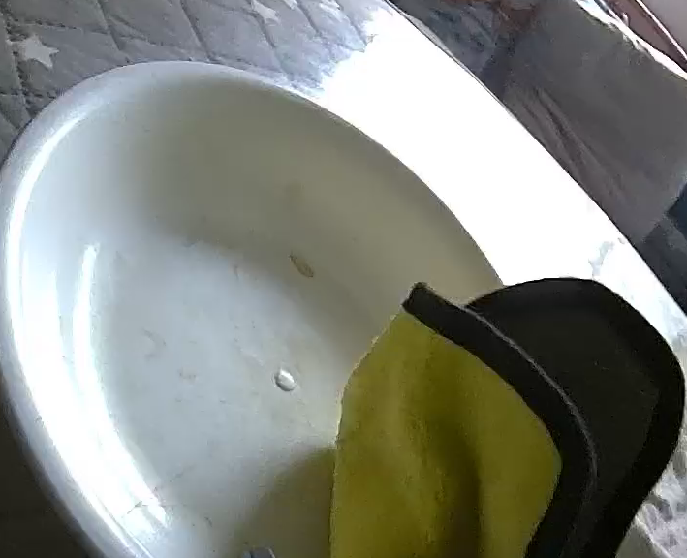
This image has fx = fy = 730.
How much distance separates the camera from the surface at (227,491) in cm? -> 19.1
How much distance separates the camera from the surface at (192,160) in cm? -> 23.6
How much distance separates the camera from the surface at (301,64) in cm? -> 41.5
